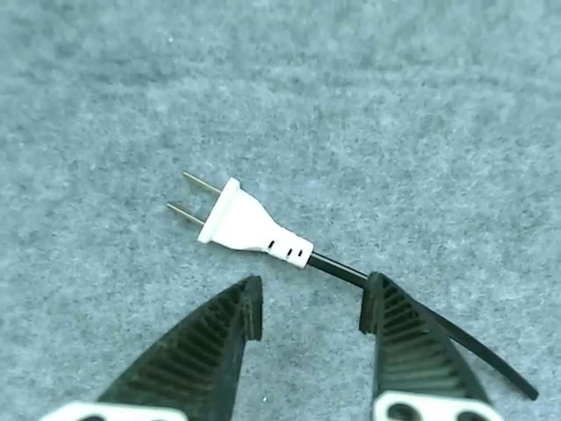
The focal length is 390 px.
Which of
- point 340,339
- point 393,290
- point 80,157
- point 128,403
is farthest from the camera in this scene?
point 340,339

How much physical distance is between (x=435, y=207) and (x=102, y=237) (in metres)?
0.125

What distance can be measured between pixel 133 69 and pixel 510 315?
0.175 metres

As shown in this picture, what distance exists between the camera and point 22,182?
138 mm

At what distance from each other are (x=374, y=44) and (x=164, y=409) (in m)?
0.124

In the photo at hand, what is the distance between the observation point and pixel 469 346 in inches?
6.52

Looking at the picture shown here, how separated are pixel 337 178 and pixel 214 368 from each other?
83mm

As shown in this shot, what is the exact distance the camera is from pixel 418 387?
0.081 meters

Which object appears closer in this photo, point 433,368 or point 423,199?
point 433,368

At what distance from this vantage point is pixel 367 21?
134mm

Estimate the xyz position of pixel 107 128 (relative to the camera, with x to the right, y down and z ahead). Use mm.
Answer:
(-63, -28, 135)

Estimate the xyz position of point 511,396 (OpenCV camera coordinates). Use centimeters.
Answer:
(9.9, 8.3, 17.7)

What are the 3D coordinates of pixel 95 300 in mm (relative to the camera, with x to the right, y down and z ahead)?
(-74, 34, 151)

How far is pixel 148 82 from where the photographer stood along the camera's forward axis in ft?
0.437

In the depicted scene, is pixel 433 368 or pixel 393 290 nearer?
pixel 433 368

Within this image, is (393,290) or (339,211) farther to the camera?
(339,211)

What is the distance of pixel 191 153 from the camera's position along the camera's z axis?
0.140 meters

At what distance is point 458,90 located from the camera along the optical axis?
0.468 feet

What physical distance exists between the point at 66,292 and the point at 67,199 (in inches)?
1.43

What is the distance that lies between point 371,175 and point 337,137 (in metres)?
0.019

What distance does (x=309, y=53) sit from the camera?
135 mm

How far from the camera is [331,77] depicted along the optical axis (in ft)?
0.452

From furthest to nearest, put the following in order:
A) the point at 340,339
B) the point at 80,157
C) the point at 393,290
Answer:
the point at 340,339 → the point at 80,157 → the point at 393,290
